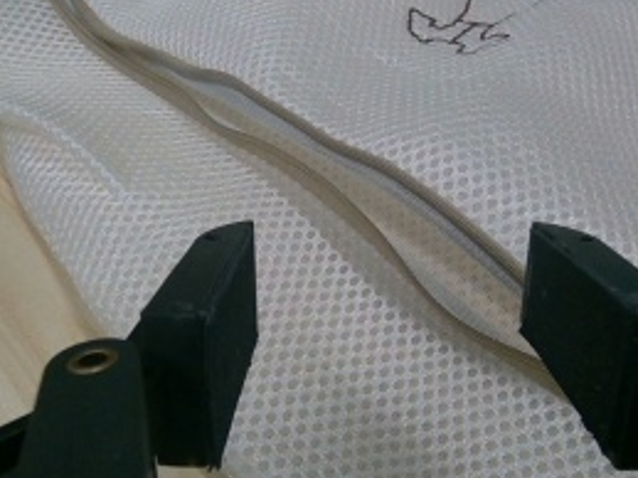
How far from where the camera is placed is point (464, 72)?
188mm

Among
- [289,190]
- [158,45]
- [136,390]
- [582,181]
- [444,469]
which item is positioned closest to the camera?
[136,390]

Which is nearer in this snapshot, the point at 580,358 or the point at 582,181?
the point at 580,358

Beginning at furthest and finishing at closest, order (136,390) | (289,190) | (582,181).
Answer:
(289,190), (582,181), (136,390)

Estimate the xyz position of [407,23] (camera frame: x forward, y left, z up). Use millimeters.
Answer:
(212, -36, 87)

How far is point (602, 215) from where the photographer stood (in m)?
0.149

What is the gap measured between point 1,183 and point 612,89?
220 millimetres

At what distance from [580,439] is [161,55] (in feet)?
0.638

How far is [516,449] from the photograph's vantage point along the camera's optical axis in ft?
0.443

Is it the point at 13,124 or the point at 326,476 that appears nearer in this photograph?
the point at 326,476

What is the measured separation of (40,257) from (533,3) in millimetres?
214

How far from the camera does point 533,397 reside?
0.463ft

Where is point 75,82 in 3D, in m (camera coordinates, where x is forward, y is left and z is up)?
(0.215, 0.097, 0.062)

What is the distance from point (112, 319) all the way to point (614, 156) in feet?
0.529

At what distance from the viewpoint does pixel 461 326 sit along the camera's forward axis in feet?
0.503

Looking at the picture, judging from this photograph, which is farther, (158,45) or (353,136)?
(158,45)

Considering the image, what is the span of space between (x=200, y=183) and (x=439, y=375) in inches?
3.87

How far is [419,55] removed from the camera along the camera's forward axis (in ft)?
0.664

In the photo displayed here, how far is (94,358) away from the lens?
0.228 feet

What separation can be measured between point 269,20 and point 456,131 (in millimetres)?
93

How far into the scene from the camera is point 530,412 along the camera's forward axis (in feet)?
0.457

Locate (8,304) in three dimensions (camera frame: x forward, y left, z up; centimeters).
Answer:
(17.0, 9.5, -2.0)

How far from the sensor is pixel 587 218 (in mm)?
147
